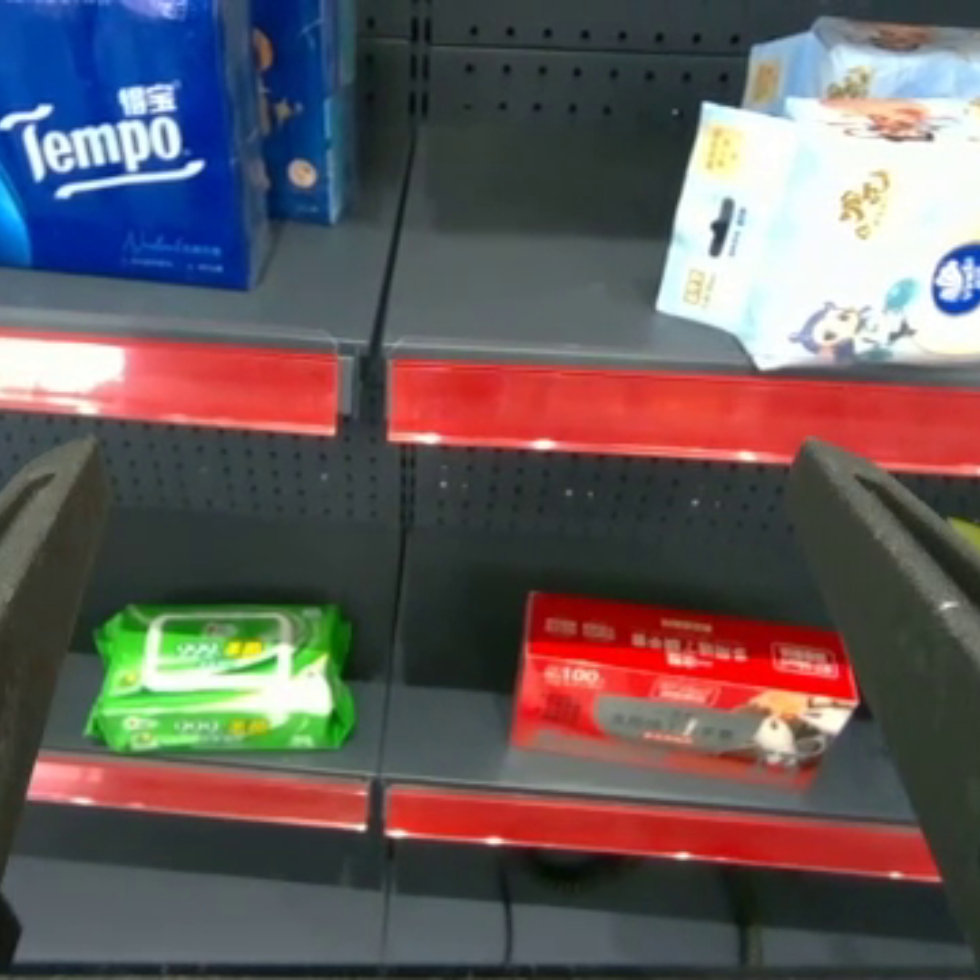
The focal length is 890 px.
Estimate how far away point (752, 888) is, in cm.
96.6
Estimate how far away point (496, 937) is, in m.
0.933
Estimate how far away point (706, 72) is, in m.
0.583
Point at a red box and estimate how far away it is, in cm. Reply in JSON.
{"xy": [687, 690], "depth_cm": 63.6}
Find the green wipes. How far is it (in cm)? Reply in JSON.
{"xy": [219, 679], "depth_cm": 66.4}
